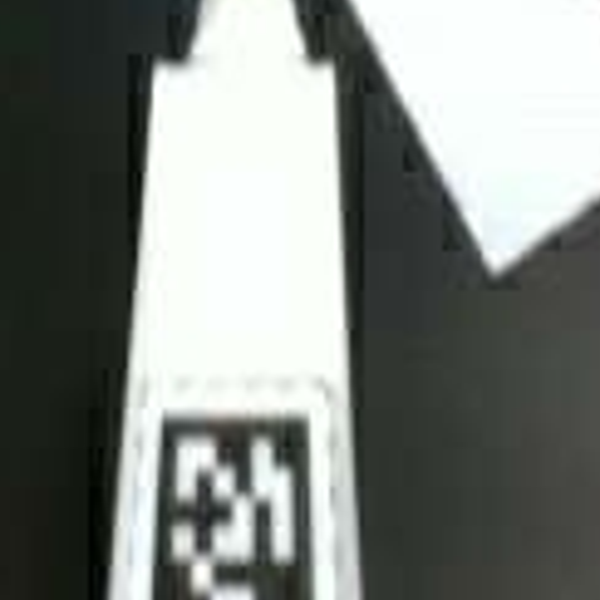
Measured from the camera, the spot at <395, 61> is 18.1 centimeters away.
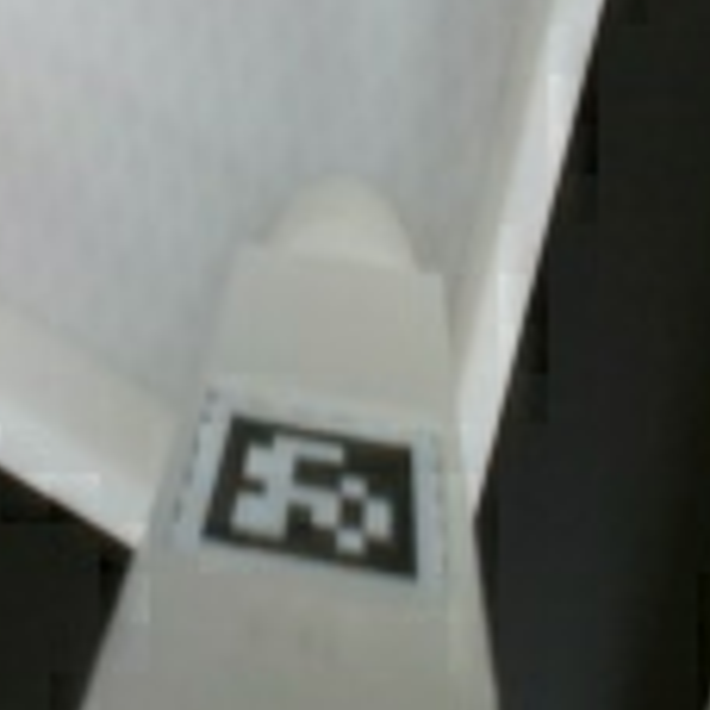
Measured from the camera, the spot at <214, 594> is 8.3 centimeters away.
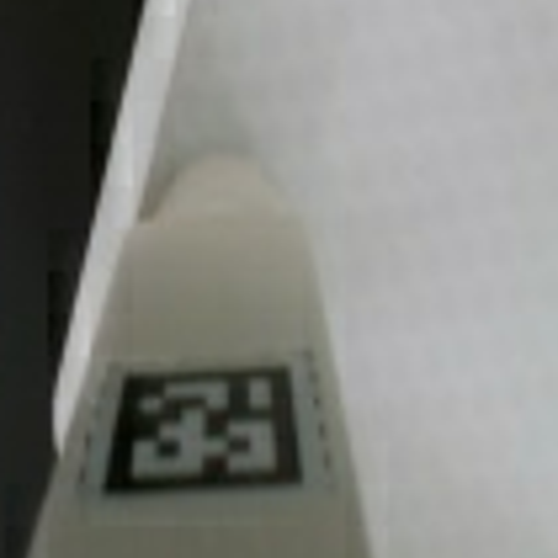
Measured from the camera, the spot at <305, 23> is 16.7 centimeters away.
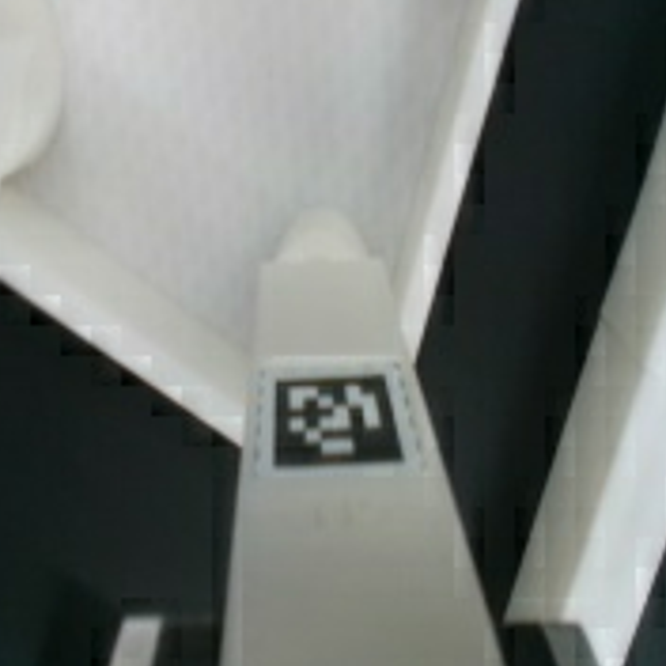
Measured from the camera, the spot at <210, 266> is 18.9 centimeters away.
